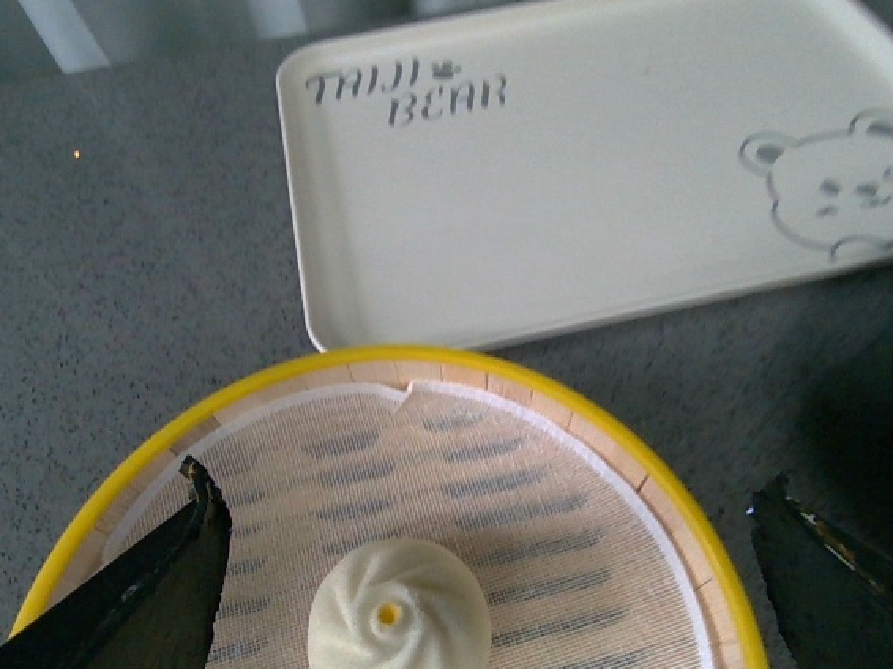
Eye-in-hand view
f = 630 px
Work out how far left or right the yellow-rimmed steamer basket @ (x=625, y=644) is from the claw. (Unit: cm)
Right 5.5 cm.
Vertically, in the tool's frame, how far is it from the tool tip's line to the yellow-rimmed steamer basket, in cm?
Down 10.7 cm.
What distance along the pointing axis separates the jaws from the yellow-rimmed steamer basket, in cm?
5.5 cm.
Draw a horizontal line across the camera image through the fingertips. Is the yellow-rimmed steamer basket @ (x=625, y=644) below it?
Yes.
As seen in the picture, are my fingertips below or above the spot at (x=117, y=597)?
Above.
